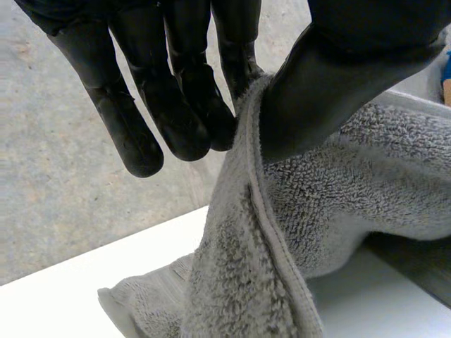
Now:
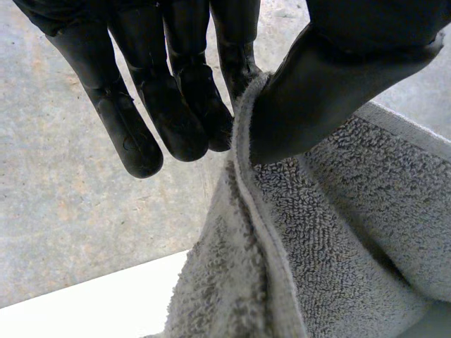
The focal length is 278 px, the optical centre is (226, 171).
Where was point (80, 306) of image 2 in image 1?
[59, 285]
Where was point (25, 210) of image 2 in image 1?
out of view
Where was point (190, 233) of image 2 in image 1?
[169, 203]
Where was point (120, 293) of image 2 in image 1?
[100, 268]
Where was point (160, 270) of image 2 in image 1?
[140, 242]
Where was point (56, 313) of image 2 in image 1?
[33, 293]
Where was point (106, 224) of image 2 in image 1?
[78, 201]
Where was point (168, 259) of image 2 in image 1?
[147, 231]
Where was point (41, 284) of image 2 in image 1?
[16, 268]
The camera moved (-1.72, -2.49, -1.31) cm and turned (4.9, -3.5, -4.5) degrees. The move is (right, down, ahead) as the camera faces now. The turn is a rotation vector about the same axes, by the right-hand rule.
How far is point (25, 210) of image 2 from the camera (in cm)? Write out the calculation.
Same point in image 1: out of view, so can't triangulate
Depth by eye ≈ 52.2 cm
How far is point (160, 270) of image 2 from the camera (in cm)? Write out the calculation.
Same point in image 1: (140, 242)
Lens distortion: small
Corrected for the turn = (140, 242) rotated by (-4.9, 3.5, 4.5) degrees = (150, 260)
Shift in x = 150 − 160 = -10 px
Pixels from centre = 150 − 226 = -76 px
Depth = (focal length × move right − pixels from centre × move ahead) ÷ shift = (278 × (-1.72) − (-76) × (-1.31)) ÷ (-10) = (-478.16 − 99.56) ÷ (-10) = -577.72 ÷ (-10) = 57.8 cm
